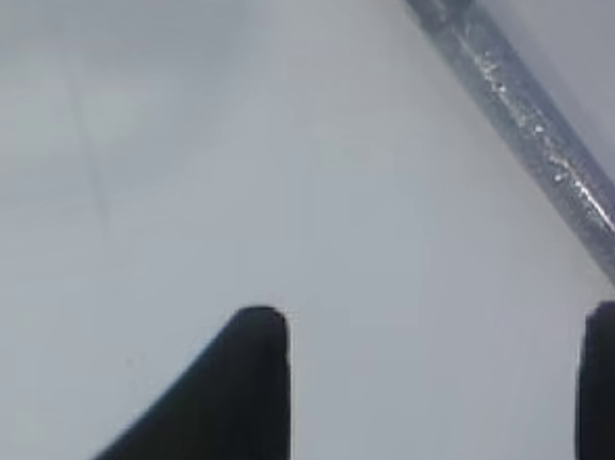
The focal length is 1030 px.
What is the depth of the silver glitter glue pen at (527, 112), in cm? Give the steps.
True size ≈ 1.5 cm
Edges: (501, 132), (549, 96)
Size in the image = √((549 − 501)² + (132 − 96)²) = 60 px
Distance from the camera = focal length × true size / size in the image = 1030 × 1.5 / 60 = 25.8 cm
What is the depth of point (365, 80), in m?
0.243
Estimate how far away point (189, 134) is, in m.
0.240
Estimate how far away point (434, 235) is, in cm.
25.2
